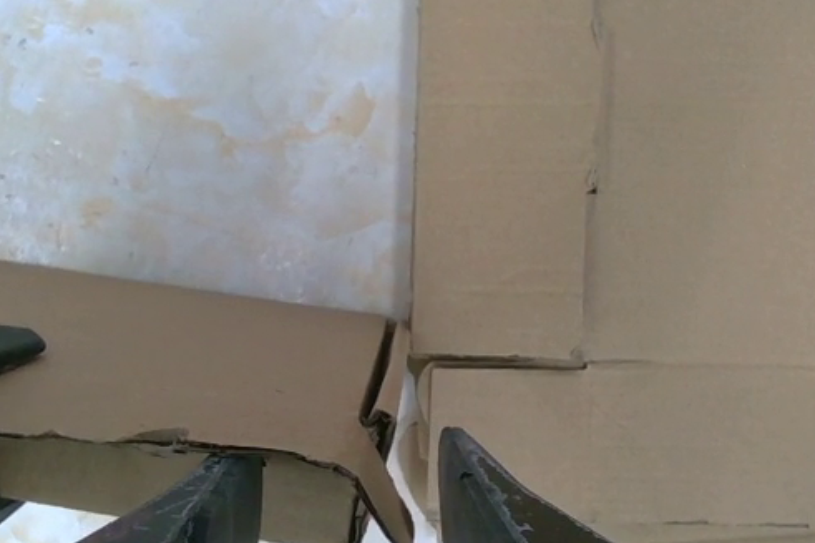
Panning which way, left or right, would bring the plain brown corrugated paper box at (742, 243) through the centre of the view before it exits? -> Right
If you stood behind the camera looking the way it points, which hand would be on the side of the cardboard at (180, 372): left or right? -> Left
